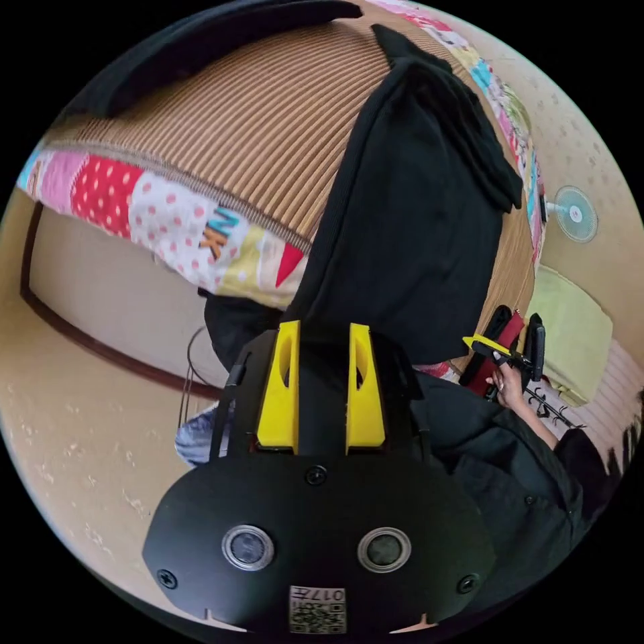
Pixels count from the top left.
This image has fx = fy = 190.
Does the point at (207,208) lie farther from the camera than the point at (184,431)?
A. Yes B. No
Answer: B. No
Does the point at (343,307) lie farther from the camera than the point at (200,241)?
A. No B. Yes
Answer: B. Yes
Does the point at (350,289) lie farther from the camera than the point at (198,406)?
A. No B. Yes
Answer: A. No
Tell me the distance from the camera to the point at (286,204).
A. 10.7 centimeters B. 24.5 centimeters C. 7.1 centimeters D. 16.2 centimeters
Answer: D. 16.2 centimeters
